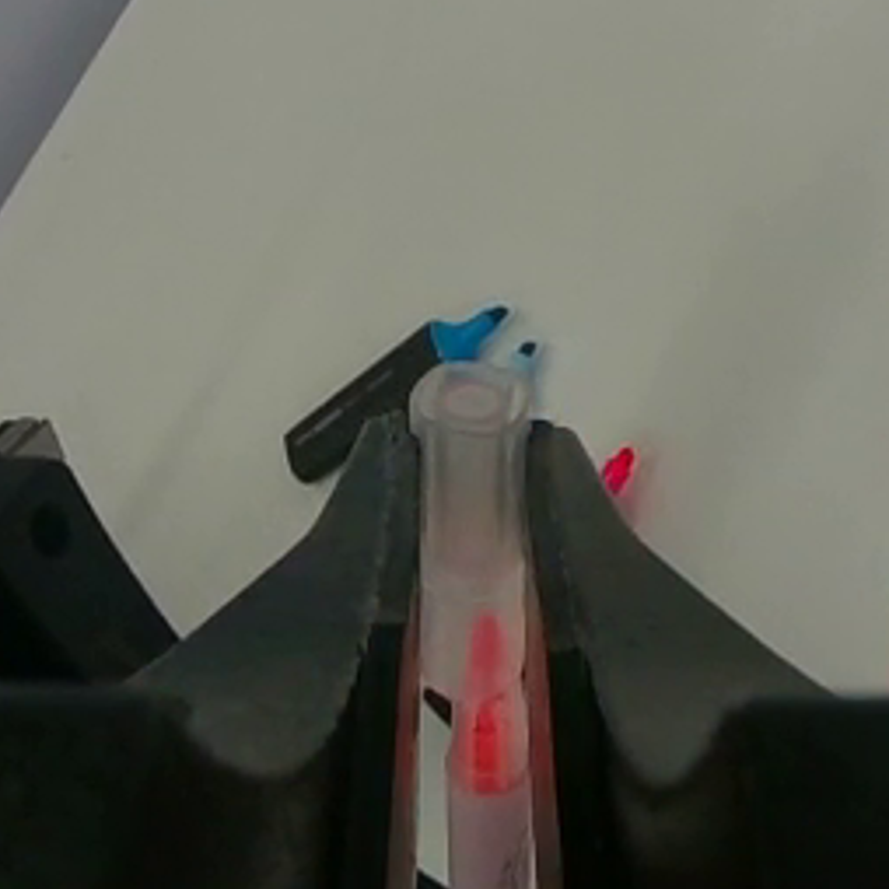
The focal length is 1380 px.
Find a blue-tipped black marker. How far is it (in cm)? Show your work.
Pixel: (320, 432)
Edges: (291, 464), (496, 305)
Span in the image = sqrt((496 - 291)^2 + (464 - 305)^2) = 259 px
Physical span: about 9.5 cm
Depth = focal length * physical span / span in the image = 1380 * 9.5 / 259 = 50.6 cm
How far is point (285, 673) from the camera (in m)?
0.082
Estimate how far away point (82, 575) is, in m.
0.209
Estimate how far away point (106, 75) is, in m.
0.725
